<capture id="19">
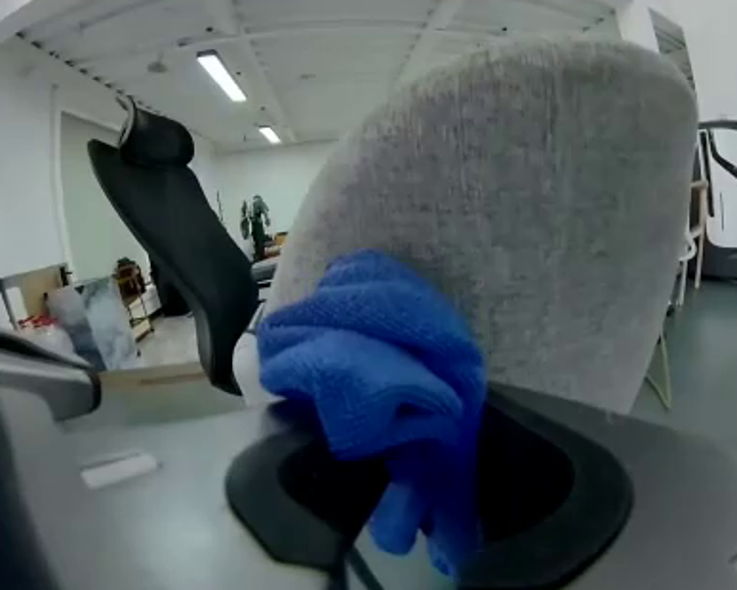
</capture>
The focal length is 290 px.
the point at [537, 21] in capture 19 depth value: 5.9 feet
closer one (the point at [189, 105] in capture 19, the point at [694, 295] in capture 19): The point at [694, 295] in capture 19
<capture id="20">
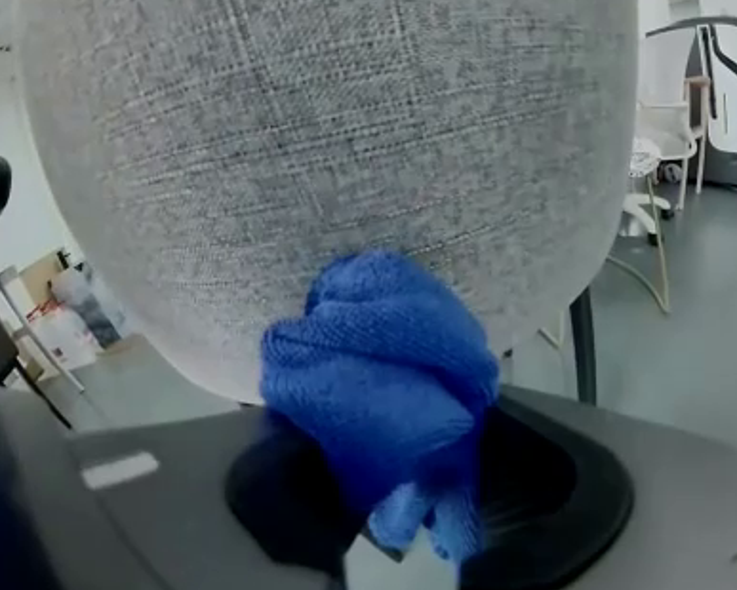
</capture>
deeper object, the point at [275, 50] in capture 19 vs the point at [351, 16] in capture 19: The point at [275, 50] in capture 19
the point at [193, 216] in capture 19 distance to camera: 2.5 feet
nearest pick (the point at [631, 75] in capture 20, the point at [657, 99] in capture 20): The point at [631, 75] in capture 20
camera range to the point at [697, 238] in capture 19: 3.2 feet
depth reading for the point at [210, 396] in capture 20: 3.4 feet
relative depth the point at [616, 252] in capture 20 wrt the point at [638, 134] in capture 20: 0.9 feet
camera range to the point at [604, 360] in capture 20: 1.9 feet
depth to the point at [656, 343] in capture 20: 1.7 feet
